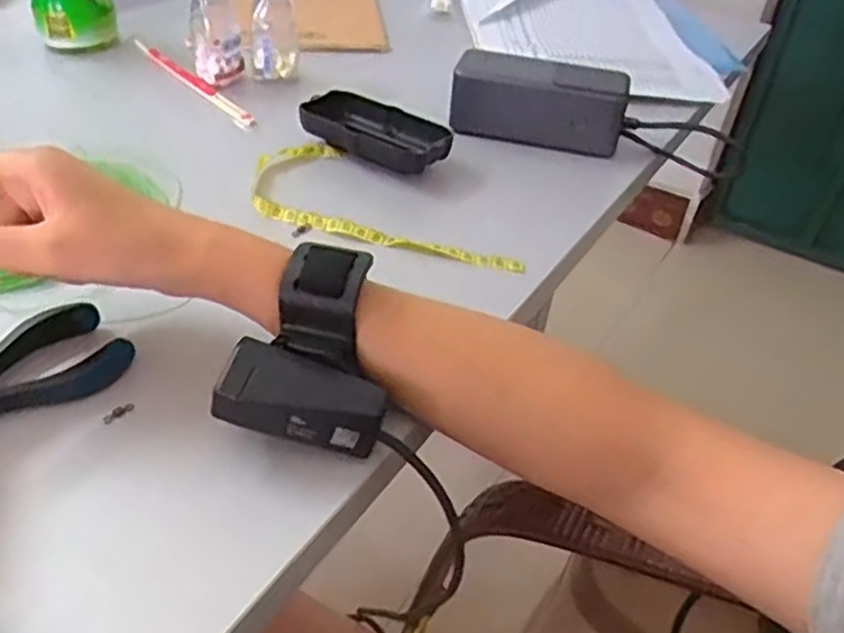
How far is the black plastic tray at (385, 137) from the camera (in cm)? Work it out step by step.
Endpoints: (303, 102), (445, 158)
Actual size ≈ 10.9 cm
Size in pixels = sqrt((445 - 303)^2 + (158 - 102)^2) = 153 px
Focal length ≈ 740 px
Distance = focal length * actual size / size in pixels = 740 * 10.9 / 153 = 52.7 cm
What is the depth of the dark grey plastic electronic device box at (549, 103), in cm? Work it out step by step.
Endpoints: (450, 89), (624, 117)
Actual size ≈ 12.9 cm
Size in pixels = sqrt((624 - 450)^2 + (117 - 89)^2) = 176 px
Distance = focal length * actual size / size in pixels = 740 * 12.9 / 176 = 54.2 cm
